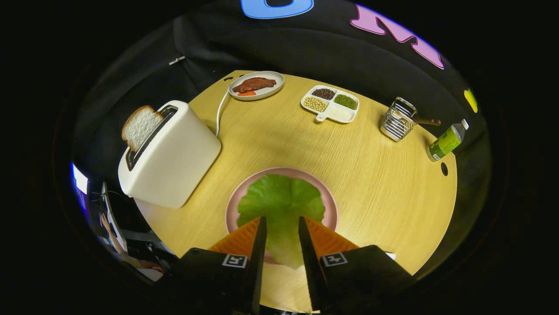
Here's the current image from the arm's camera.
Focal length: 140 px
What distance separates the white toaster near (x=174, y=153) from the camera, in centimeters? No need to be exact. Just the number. 20
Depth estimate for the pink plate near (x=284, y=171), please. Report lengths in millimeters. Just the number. 269
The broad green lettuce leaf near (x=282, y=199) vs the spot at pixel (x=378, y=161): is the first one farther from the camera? no
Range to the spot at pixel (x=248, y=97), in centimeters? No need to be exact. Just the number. 40
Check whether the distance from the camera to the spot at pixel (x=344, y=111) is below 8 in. no
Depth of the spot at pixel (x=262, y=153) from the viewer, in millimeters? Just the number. 325
